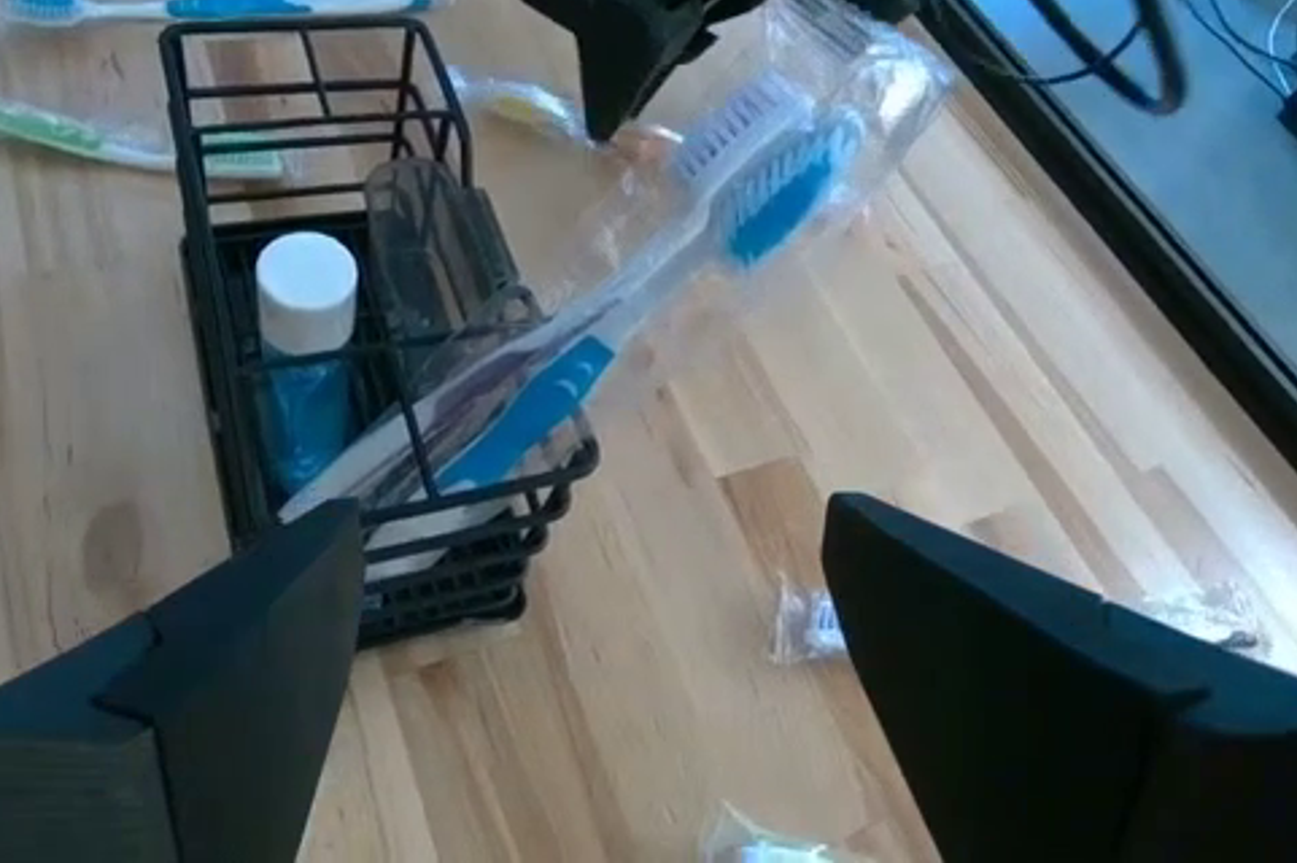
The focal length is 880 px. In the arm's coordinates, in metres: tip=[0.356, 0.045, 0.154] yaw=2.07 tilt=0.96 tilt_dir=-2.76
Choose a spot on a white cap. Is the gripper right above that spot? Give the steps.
White cap: at (300, 338)
Where the gripper would land: (466, 768)
Error right in the image ≈ -0.052 m
Error up in the image ≈ 0.073 m
Image right, in the arm's axes = (cos(yaw), sin(yaw)) = (cos(2.07), sin(2.07)) = (-0.479, 0.878)
Image up, in the arm's axes = (-sin(yaw), cos(yaw)) = (-0.878, -0.479)
Move = error right * image right + error up * image up = -0.052 * (-0.479, 0.878) + 0.073 * (-0.878, -0.479) = (-0.039, -0.081) m
Target = tip + move = (0.356, 0.045) + (-0.039, -0.081) = (0.317, -0.036) m
Length of the move = sqrt((-0.039)^2 + (-0.081)^2) = 0.090 m
Lined up (within 0.02 m)? 0.090 >= 0.02, so no
